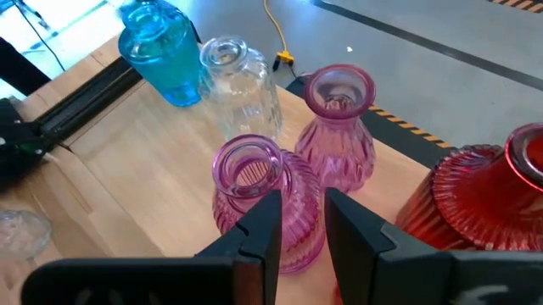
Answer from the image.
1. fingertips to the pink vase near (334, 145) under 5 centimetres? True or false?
false
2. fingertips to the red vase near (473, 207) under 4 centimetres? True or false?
false
